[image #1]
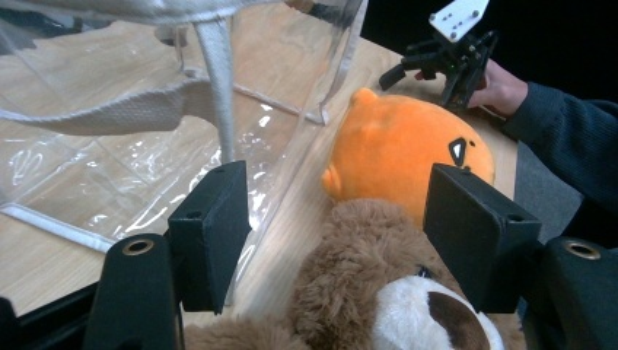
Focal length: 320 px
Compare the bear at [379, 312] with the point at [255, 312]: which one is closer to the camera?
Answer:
The bear at [379, 312]
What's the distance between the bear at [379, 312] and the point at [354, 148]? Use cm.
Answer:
14.3 centimetres
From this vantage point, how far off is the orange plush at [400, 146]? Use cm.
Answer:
25.3 centimetres
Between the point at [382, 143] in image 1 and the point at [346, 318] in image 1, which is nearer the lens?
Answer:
The point at [346, 318] in image 1
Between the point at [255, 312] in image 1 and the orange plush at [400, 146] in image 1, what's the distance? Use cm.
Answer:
17.1 centimetres
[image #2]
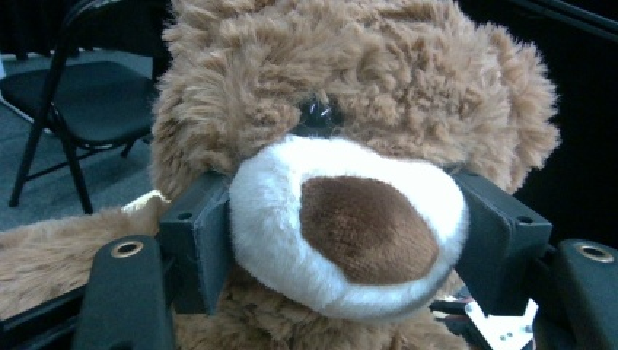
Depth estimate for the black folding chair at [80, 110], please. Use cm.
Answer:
81.2 centimetres
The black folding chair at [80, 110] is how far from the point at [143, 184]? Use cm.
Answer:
50.5 centimetres
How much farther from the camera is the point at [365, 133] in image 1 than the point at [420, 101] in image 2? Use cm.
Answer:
17.3 centimetres
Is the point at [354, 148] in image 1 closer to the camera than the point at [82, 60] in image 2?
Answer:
Yes
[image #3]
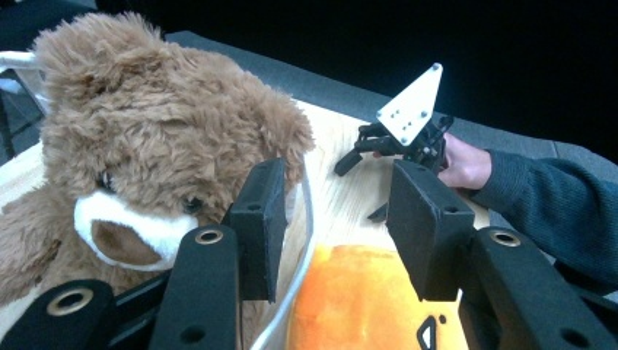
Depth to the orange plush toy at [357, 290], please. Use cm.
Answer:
23.5 centimetres
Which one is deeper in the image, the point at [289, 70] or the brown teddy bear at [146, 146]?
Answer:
The point at [289, 70]
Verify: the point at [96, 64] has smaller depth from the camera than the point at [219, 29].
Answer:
Yes
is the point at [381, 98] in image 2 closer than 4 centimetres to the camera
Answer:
No
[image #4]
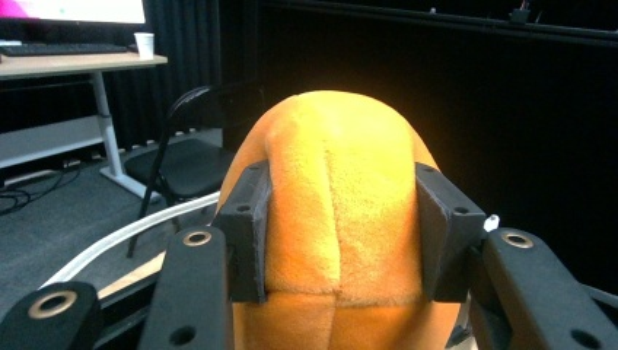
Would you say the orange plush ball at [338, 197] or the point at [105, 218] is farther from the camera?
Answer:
The point at [105, 218]
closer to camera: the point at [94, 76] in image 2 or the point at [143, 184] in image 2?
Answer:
The point at [94, 76] in image 2
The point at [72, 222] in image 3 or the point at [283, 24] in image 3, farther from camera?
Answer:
The point at [283, 24] in image 3
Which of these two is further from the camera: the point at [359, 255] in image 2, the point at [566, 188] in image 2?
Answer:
The point at [566, 188] in image 2
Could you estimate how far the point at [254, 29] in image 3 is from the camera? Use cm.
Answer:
155.0 centimetres
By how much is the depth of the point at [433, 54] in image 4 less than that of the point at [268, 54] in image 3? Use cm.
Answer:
54.7 centimetres
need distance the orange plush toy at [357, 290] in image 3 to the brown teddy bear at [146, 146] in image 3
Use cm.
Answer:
17.4 centimetres
